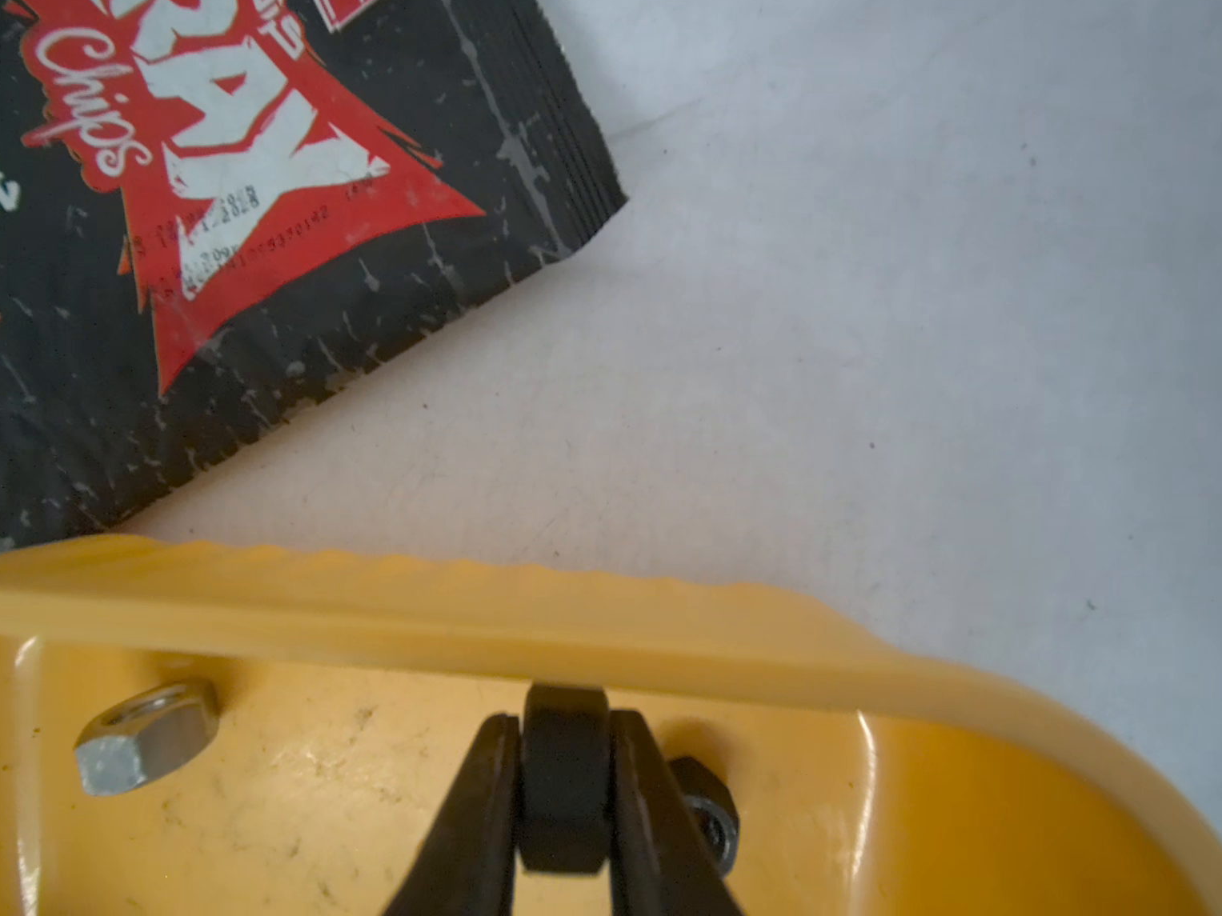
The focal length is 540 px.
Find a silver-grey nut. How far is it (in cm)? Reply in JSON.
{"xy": [143, 738], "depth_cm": 11.3}
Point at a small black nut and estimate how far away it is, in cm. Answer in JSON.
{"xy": [708, 798], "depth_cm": 11.8}
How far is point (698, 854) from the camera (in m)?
0.064
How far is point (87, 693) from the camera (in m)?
0.136
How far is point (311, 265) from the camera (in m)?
0.119
